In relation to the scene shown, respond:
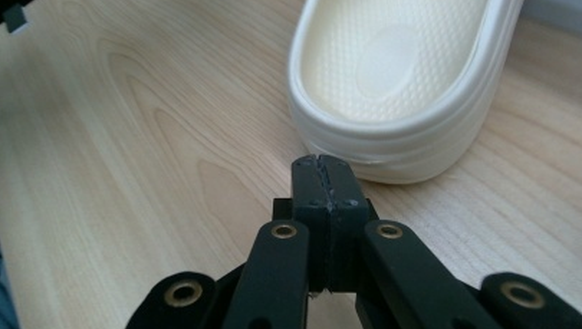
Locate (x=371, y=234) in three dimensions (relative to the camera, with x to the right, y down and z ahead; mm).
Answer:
(19, 16, 72)

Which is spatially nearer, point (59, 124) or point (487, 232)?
point (487, 232)

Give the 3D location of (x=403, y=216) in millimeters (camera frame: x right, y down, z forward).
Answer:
(50, 23, 139)

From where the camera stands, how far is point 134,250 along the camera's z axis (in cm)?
16.7

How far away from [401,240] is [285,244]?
0.086ft

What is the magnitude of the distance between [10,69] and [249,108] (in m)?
0.25

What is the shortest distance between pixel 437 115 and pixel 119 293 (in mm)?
169

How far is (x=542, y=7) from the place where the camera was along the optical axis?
0.16 metres

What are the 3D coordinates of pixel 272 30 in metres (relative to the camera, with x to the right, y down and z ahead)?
(-0.013, -0.092, 0.216)

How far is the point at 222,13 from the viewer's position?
0.24 metres

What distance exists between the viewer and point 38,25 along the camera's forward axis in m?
0.31

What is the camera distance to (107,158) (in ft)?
0.66

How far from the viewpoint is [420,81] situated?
132mm

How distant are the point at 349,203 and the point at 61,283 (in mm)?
176

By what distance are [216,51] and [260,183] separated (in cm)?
11.3

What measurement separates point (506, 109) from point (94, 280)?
226 millimetres

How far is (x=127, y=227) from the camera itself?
0.573 ft

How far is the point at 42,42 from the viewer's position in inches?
11.41

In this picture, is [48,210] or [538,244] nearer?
[538,244]

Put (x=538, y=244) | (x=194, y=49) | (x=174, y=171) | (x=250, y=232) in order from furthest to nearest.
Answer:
(x=194, y=49) → (x=174, y=171) → (x=250, y=232) → (x=538, y=244)

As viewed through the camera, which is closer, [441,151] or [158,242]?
[441,151]

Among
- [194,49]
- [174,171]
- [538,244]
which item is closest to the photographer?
[538,244]

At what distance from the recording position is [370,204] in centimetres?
8.8
